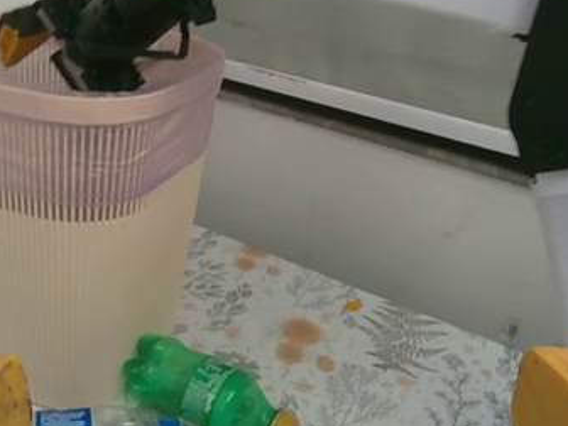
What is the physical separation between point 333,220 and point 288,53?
25.4 centimetres

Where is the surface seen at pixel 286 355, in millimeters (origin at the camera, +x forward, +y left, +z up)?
(715, -2, -147)

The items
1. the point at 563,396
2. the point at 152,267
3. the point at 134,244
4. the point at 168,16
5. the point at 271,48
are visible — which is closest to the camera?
the point at 563,396

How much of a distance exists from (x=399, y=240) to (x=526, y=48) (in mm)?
601

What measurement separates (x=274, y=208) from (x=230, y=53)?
24.5cm

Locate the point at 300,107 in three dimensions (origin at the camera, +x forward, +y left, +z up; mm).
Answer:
(942, -22, 151)

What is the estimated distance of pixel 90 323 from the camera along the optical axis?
0.558 meters

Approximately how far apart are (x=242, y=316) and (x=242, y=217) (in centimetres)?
30.8

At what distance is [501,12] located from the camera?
14.75 inches

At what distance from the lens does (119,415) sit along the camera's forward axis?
589mm

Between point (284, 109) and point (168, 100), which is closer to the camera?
point (168, 100)

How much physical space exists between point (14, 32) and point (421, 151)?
0.547 meters

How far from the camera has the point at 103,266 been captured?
0.533 metres

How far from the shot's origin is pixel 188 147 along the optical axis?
0.565 m

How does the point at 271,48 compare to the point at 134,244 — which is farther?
the point at 271,48

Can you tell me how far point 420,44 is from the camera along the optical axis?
818 mm

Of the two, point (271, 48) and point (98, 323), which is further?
point (271, 48)

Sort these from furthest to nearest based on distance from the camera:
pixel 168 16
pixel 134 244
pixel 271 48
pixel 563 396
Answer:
pixel 271 48 > pixel 134 244 > pixel 168 16 > pixel 563 396

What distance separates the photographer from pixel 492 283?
0.916m

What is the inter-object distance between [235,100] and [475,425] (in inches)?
21.66

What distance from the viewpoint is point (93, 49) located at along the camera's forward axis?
49.8cm

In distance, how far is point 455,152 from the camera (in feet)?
2.850

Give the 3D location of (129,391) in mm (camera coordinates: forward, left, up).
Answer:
(611, 139, -159)
